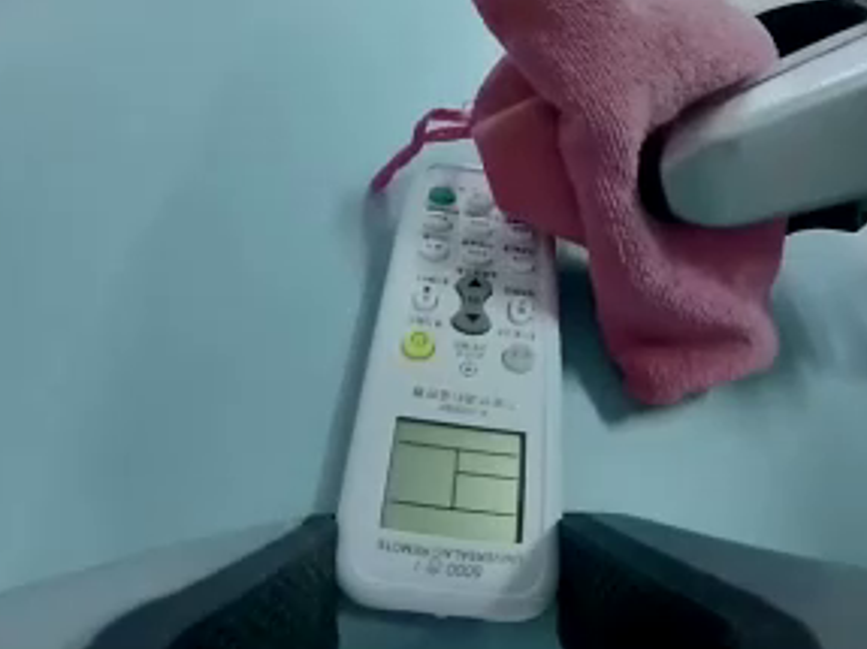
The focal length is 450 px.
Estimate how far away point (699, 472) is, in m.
0.12
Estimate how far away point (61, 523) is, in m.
0.09
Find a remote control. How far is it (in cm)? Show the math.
Pixel: (463, 384)
Edge pixels: (364, 377), (560, 393)
Span in the image = sqrt((560 - 364)^2 + (393 - 377)^2) = 197 px
Real span: about 5.3 cm
Depth = focal length * real span / span in the image = 450 * 5.3 / 197 = 12.1 cm
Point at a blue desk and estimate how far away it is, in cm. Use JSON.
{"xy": [77, 233], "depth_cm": 14.3}
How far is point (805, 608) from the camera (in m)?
0.04
